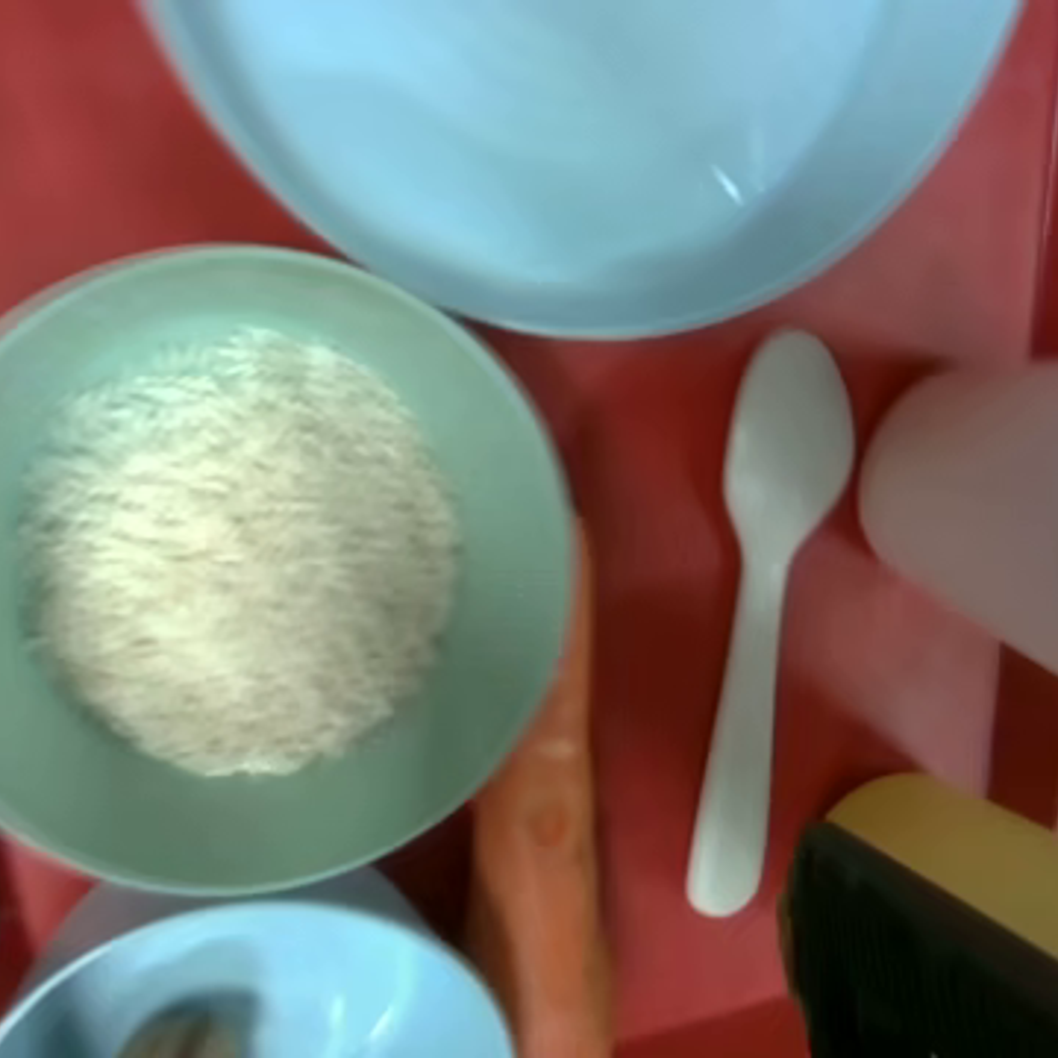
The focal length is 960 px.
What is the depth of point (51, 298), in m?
0.148
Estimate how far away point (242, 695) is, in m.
0.203
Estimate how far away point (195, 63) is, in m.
0.173
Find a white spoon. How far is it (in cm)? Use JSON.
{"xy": [789, 442], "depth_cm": 22.8}
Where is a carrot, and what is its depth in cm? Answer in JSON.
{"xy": [533, 921], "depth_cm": 21.9}
